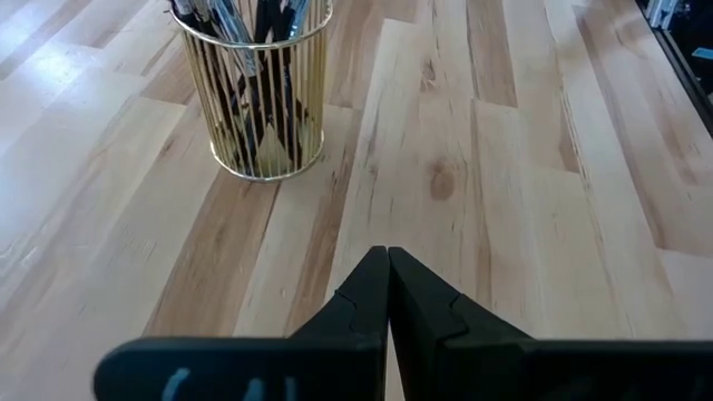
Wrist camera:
Operator: Is the spot at 104,326 nearer the camera than the spot at 174,214, or is it the reverse?
Robot: That's the spot at 104,326.
Operator: How much is the distance from the spot at 110,192 to the spot at 103,136?
Robot: Just about 49 millimeters.
Operator: What's the distance to the spot at 110,192 from the camera position?
Robot: Its depth is about 221 millimeters.
Operator: Does the spot at 223,267 lie beyond 100 millimeters of the camera? Answer yes or no.
Robot: yes
Operator: What is the distance between the camera and the spot at 103,136?
Robot: It's about 243 millimeters away.
Operator: How far away does the spot at 210,299 sit from the point where this was shot?
Robot: Looks like 194 millimeters.
Operator: Let me know the depth of the spot at 124,287.
Robot: 191 millimeters or so.
